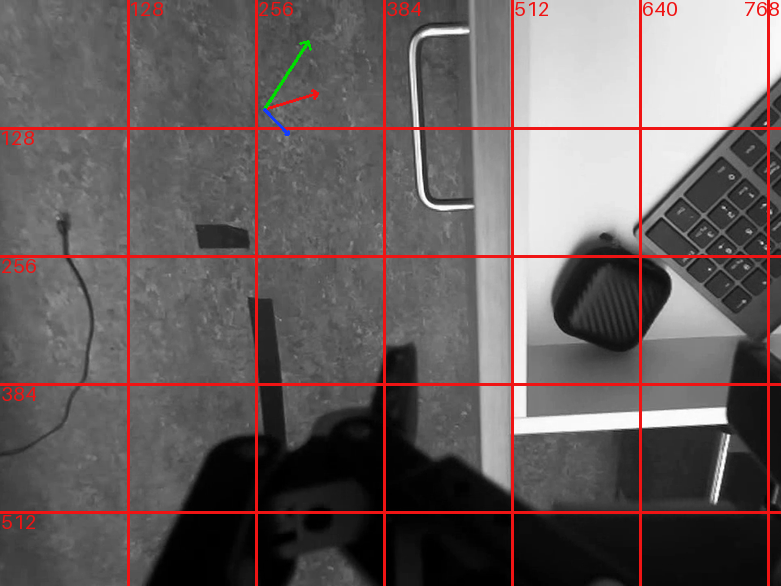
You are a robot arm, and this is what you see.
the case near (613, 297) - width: 74 millimetres.
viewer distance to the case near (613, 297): 413 millimetres.
